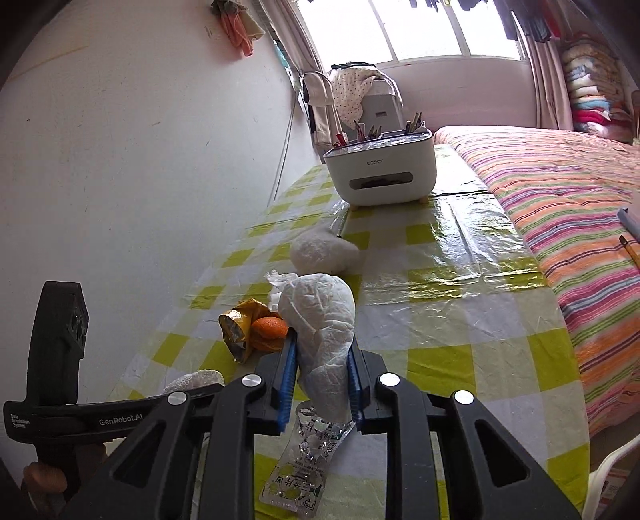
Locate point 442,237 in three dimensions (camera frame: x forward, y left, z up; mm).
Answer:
(308, -169, 48)

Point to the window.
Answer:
[420, 28]

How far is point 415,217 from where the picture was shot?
14.67 inches

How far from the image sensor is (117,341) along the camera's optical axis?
0.432 meters

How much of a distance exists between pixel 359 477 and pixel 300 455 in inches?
1.89

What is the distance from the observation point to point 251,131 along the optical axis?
92.0 cm

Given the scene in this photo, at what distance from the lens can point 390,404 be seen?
70 mm

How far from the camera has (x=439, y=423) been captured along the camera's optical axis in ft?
0.206

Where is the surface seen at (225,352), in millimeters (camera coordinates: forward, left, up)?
(264, 112, -94)

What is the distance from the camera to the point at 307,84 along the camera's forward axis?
1.214 metres

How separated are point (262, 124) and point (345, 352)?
1182 mm

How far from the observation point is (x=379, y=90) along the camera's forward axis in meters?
1.498

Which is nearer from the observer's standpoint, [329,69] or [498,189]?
[498,189]

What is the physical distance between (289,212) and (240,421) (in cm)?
55.5

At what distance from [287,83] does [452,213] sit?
1.438 metres

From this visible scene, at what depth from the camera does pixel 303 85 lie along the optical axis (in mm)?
1242

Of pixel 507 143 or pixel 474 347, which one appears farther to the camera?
pixel 507 143

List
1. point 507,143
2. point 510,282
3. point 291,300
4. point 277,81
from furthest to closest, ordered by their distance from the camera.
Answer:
1. point 277,81
2. point 507,143
3. point 510,282
4. point 291,300
